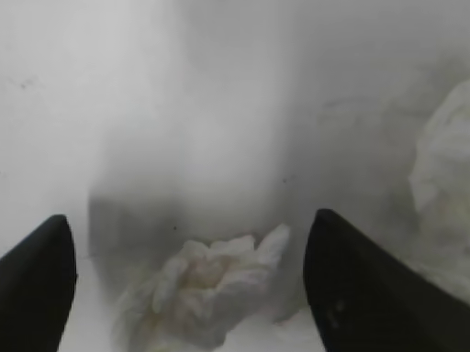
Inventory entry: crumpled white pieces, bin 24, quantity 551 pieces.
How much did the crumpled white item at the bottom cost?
Can't tell from the photo.
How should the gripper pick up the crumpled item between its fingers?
Pinch it gently to avoid tearing.
What width must the gripper clear to close on the paper wad at pixel (198, 297) (m)?
0.047 m.
How much distance separates the camera from the paper wad at pixel (198, 297) (m)?
0.127 m.
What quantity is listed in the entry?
The entry lists a quantity of 551 pieces.
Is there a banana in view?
No, there is no banana in view.
